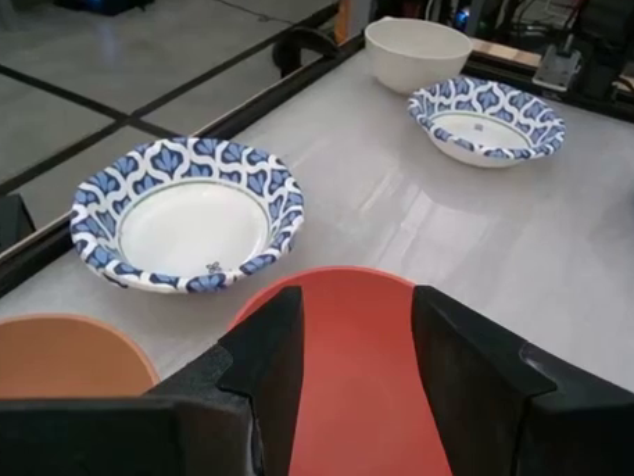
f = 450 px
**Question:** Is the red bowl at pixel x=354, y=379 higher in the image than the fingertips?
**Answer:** No.

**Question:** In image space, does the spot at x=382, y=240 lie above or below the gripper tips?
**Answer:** In the image, the spot at x=382, y=240 is above the gripper tips.

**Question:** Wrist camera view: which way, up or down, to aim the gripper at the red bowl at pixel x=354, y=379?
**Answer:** Go down to aim at the red bowl at pixel x=354, y=379.

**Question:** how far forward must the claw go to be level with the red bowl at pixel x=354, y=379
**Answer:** 0.141 m along the approach axis.

